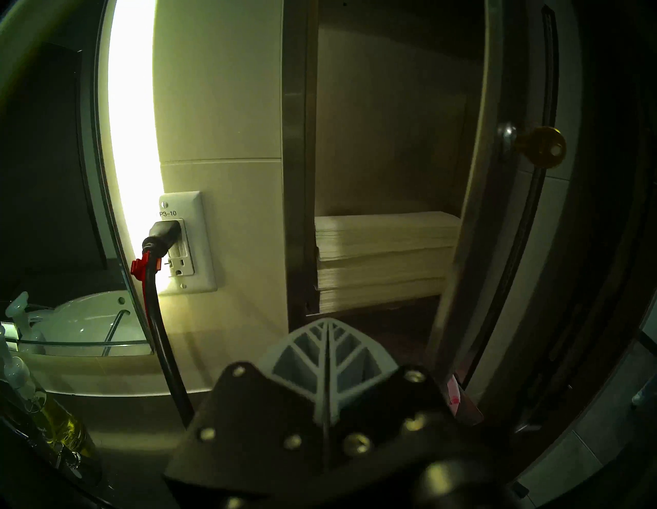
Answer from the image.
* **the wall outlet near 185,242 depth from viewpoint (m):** 0.259
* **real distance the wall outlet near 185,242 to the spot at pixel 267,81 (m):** 0.184
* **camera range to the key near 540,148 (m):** 0.105
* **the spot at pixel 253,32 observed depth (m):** 0.199
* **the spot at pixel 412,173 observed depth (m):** 0.400
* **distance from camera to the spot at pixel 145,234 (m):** 0.241
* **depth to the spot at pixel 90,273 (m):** 0.197
